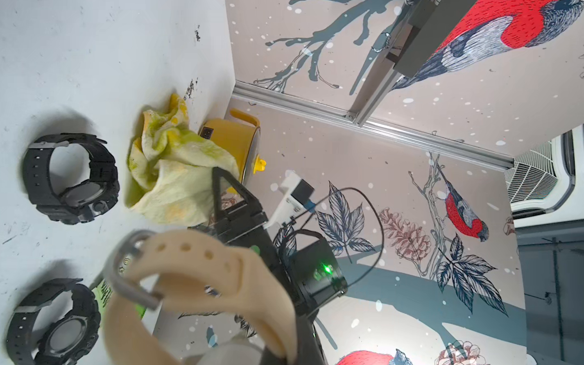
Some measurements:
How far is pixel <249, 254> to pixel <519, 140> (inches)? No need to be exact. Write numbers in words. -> forty-two inches
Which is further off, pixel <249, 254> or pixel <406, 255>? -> pixel <406, 255>
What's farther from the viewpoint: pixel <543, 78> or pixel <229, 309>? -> pixel <543, 78>
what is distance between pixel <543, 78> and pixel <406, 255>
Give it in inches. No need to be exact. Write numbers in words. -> twenty inches
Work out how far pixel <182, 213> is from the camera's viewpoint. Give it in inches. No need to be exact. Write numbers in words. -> fifteen inches
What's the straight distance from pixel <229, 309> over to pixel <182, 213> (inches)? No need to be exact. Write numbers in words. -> thirteen inches
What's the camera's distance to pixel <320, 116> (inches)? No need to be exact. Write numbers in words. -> thirty-six inches
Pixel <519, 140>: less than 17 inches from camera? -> nope
